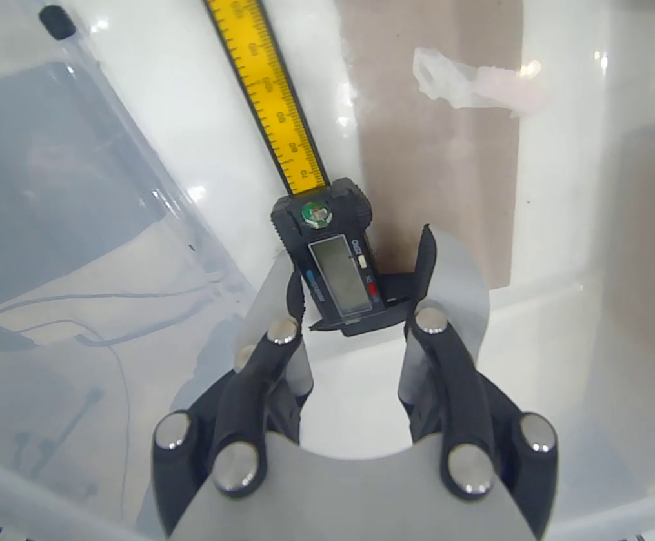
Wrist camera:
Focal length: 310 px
* **the surface at (407, 268) depth from viewpoint:** 14.1 centimeters
* **the surface at (508, 278) compared to the surface at (359, 201), nearer:** the surface at (359, 201)
* **distance from the surface at (407, 268) to the surface at (359, 201):** 4.9 centimeters
